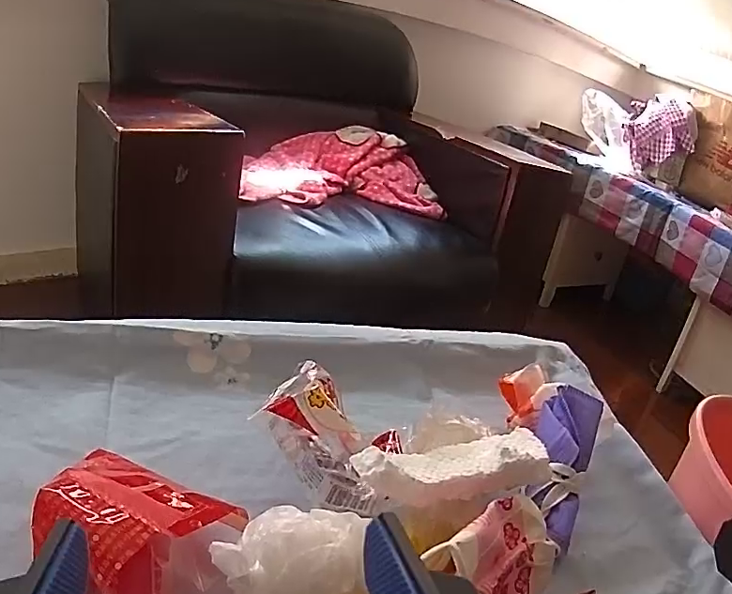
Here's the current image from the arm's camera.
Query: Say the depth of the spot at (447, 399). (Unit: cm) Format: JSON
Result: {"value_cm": 39.4}
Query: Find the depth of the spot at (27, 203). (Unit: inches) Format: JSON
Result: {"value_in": 51.5}
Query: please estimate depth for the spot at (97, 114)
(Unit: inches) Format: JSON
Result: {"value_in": 35.6}
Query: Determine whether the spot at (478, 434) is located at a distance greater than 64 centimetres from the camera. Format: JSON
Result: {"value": false}
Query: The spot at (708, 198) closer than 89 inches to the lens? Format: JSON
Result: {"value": true}
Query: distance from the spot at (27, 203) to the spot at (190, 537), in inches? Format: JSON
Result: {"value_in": 54.9}
